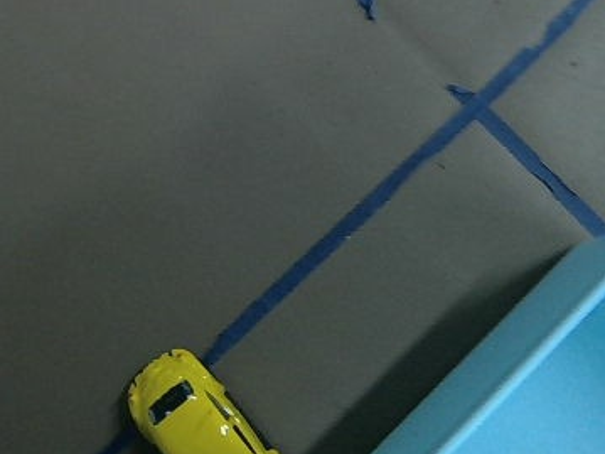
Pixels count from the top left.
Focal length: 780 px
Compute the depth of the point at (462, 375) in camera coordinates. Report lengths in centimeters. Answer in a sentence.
From the lens, the point at (462, 375) is about 40.7 centimeters away.
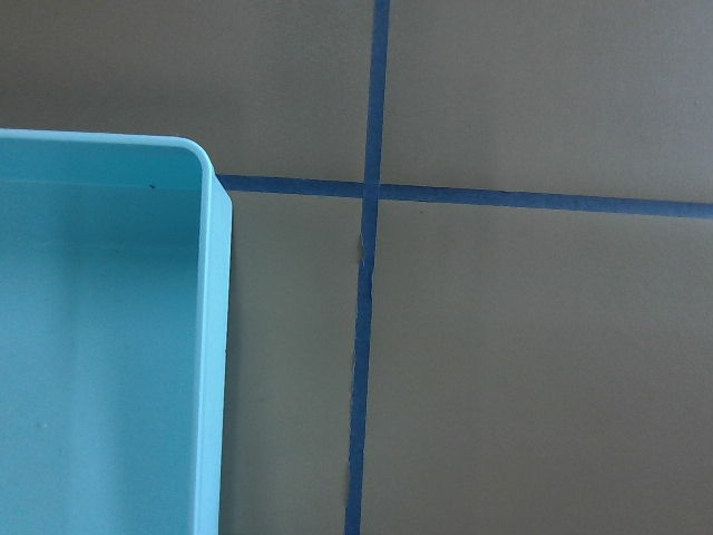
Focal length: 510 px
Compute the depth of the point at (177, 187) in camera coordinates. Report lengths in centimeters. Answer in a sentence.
From the lens, the point at (177, 187) is about 32.7 centimeters away.
